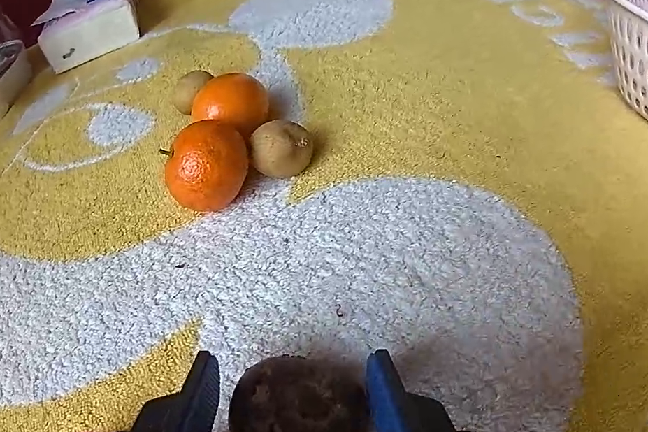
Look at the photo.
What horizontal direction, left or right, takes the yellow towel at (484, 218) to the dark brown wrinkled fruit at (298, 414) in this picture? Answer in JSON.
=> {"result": "left"}
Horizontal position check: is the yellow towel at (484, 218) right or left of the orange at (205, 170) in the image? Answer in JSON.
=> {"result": "right"}
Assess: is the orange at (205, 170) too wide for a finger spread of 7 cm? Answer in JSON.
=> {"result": false}
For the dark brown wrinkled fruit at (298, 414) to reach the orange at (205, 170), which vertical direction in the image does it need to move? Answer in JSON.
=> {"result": "up"}
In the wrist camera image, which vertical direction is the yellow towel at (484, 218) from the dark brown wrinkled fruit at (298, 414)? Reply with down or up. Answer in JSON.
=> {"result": "up"}
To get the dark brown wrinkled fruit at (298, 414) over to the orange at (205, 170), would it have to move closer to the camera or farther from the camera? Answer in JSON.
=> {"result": "farther"}
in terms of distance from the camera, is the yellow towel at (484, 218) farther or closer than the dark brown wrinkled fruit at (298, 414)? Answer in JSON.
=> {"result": "farther"}
